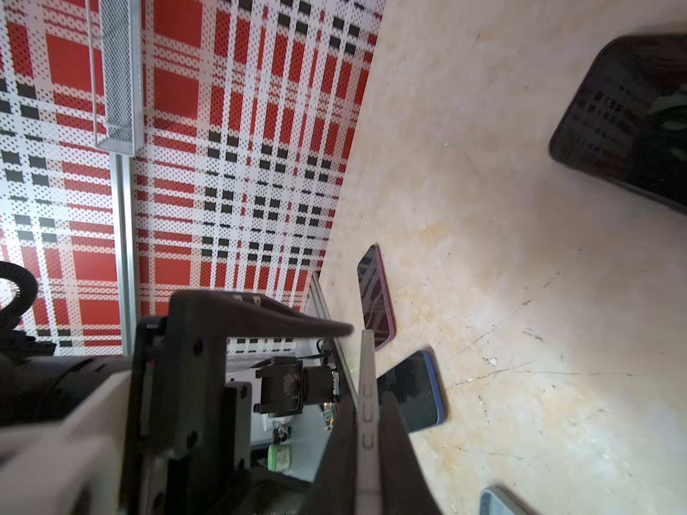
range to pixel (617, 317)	161 millimetres
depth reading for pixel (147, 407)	139 millimetres
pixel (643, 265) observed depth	152 millimetres
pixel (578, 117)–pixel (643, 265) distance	98 millimetres
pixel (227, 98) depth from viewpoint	576 millimetres
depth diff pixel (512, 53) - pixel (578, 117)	63 millimetres
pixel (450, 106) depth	318 millimetres
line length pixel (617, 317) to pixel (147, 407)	255 millimetres
